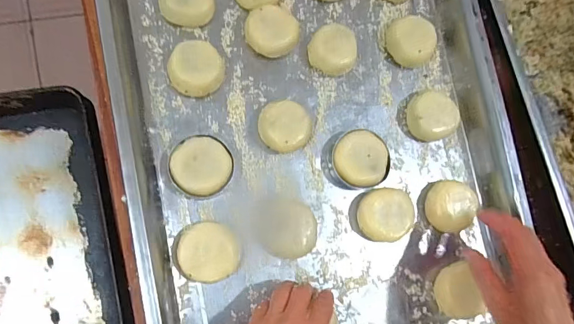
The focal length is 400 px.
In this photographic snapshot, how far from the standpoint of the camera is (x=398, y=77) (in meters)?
0.471

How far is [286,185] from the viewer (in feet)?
1.380

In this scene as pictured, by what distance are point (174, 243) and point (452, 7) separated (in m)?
0.405

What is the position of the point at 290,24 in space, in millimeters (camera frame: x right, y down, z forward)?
(3, -146, 435)

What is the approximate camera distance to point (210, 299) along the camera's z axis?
386 mm

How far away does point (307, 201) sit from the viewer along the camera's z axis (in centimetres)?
42.1

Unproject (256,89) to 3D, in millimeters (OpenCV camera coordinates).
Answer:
(-34, -78, 438)

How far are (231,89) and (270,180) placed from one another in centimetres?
10.7

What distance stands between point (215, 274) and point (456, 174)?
0.289 m

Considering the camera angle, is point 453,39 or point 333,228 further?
point 453,39

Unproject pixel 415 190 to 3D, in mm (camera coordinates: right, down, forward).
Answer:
(143, 33, 449)

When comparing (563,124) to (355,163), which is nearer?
(355,163)

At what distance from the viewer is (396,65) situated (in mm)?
472

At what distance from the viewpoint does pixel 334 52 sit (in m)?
0.448

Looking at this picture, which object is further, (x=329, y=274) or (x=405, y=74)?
(x=405, y=74)

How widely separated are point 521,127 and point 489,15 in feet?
0.418

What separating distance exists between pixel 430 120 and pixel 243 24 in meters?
0.232

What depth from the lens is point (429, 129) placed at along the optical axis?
446mm

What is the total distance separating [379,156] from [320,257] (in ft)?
0.403

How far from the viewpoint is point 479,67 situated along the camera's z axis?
453 mm

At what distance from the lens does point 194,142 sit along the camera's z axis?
16.18 inches
